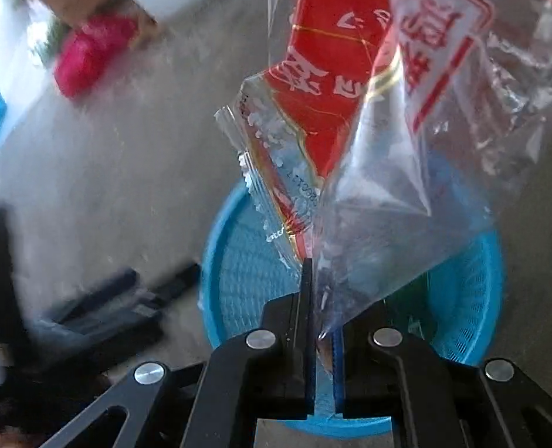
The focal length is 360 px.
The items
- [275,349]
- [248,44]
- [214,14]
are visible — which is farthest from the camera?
[214,14]

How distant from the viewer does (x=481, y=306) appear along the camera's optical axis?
0.827 feet

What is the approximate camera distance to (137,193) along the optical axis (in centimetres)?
74.8

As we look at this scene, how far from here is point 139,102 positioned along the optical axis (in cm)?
85.0

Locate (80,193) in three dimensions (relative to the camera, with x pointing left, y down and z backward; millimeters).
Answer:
(537, -67, -881)

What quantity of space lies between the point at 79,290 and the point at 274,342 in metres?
0.86

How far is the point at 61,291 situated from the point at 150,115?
1.695 feet

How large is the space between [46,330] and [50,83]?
1.56 metres

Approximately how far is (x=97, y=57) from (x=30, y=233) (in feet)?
2.01

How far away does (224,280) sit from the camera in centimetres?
37.2

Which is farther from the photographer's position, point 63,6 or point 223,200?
point 63,6

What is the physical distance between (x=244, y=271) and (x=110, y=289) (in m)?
0.18

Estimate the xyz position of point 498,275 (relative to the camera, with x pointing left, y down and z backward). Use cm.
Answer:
(-17.4, 4.6, -24.7)

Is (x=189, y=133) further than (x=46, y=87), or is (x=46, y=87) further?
(x=46, y=87)

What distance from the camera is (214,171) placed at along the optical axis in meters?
0.65

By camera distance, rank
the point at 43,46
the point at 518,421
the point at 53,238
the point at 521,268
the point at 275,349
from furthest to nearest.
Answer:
the point at 43,46, the point at 53,238, the point at 521,268, the point at 275,349, the point at 518,421

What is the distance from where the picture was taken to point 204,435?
2.21 inches

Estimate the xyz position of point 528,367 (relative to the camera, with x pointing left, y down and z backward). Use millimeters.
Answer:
(-300, 189, -340)

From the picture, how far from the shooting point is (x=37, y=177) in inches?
42.59

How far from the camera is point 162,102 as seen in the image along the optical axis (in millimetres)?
797

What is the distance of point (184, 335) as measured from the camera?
594 mm

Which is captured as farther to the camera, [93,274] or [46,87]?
[46,87]
